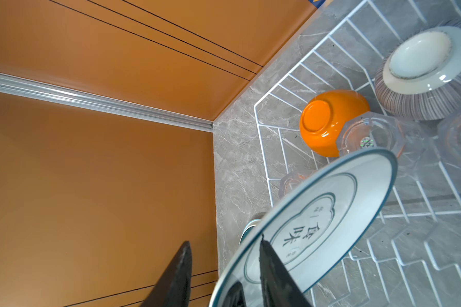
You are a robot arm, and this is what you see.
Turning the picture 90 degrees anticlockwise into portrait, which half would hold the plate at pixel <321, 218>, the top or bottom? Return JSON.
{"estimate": "top"}

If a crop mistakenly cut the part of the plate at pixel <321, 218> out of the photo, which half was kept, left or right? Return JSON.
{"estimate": "left"}

